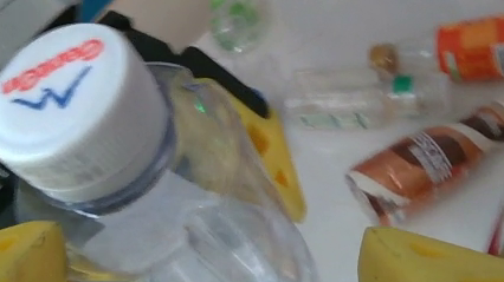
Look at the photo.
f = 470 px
Imagine showing someone this image flipped left-to-right; which object would they see farther right, the orange-labelled bottle near (486, 45) or the white cap near (72, 109)?
a. the orange-labelled bottle b. the white cap
b

If the photo is trimmed a little at a time from the top, which of the white cap near (72, 109) or the orange-labelled bottle near (486, 45) gets cut off first?
a. the orange-labelled bottle b. the white cap
a

If a horizontal line swept up the image from its bottom edge, which would it touch first, the orange-labelled bottle near (486, 45) or the white cap near (72, 109)?
a. the orange-labelled bottle b. the white cap
b

Would choosing the orange-labelled bottle near (486, 45) be an error if the request was for whichever of the orange-labelled bottle near (486, 45) and the white cap near (72, 109) is further left in the image?
a. no b. yes
b

